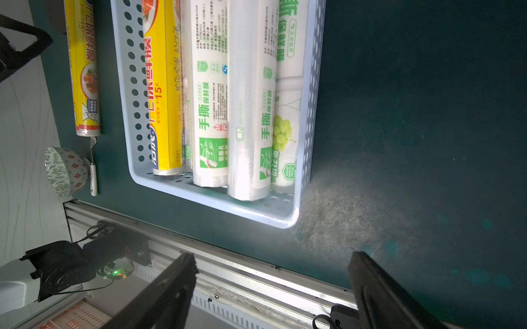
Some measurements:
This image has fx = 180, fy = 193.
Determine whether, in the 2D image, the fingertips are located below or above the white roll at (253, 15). below
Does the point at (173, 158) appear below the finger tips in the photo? no
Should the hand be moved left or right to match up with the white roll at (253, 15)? left
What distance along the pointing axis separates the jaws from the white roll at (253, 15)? 0.129 meters
